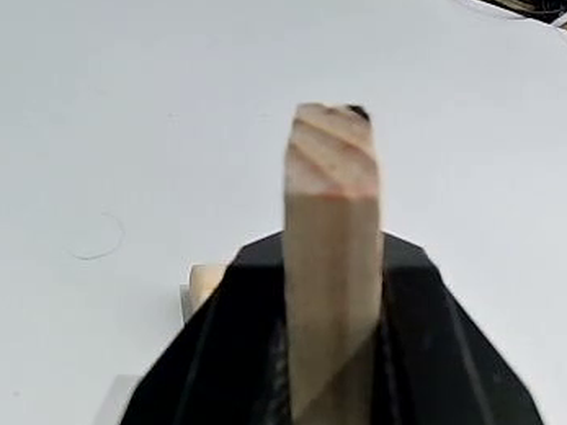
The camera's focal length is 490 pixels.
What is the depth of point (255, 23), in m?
0.379
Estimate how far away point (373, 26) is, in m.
0.404
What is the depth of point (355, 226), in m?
0.061
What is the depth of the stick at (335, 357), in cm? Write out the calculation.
Physical size ~ 1.1 cm
Endpoints: (290, 357), (371, 357)
Apparent size = 371 - 290 = 81 px
Distance from the camera = focal length * physical size / apparent size = 490 * 1.1 / 81 = 6.7 cm
